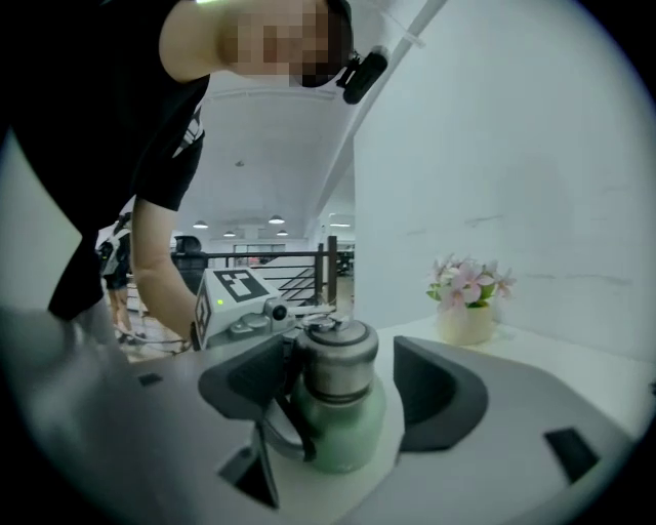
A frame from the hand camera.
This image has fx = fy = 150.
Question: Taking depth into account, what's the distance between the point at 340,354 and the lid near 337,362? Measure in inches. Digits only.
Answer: 0.2

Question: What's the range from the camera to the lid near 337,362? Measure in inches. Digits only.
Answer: 2.8

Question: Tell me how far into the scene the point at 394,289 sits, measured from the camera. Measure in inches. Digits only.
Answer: 31.2

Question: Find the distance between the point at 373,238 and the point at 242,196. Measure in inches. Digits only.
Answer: 196.7

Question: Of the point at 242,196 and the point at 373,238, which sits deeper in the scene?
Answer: point at 242,196

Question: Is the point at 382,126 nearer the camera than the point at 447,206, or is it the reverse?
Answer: point at 447,206

